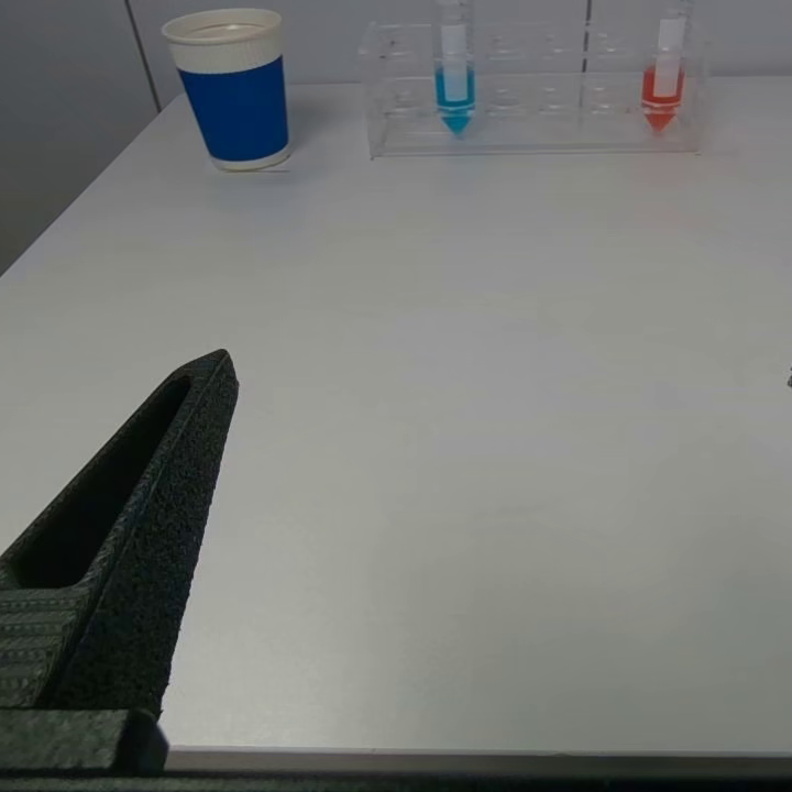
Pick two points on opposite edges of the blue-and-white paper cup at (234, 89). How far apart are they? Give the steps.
Actual span ≈ 6.4 cm
Opposite edges: (187, 93), (283, 86)
Span in pixels = √((283 - 187)² + (93 - 86)²) = 96 px
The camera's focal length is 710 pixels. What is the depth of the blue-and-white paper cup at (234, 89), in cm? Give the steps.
Distance from the camera = focal length · actual span / span in pixels = 710 · 6.4 / 96 = 47.3 cm
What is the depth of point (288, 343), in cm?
35.1
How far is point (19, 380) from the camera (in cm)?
33.7
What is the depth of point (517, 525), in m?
0.263
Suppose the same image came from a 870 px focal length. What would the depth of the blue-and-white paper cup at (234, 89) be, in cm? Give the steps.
Distance from the camera = focal length · actual span / span in pixels = 870 · 6.4 / 96 = 58.0 cm
